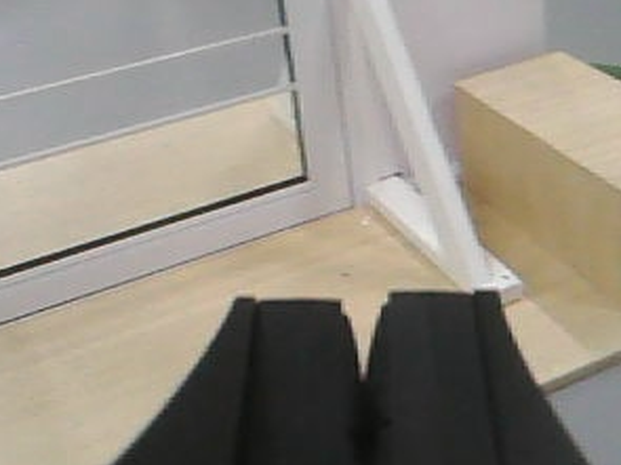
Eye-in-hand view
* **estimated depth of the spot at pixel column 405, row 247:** 172cm
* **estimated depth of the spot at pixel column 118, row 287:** 173cm
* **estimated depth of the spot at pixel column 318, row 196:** 182cm
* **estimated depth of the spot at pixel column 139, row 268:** 173cm
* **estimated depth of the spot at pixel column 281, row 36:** 169cm
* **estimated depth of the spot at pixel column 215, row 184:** 176cm
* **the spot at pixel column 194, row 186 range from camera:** 174cm
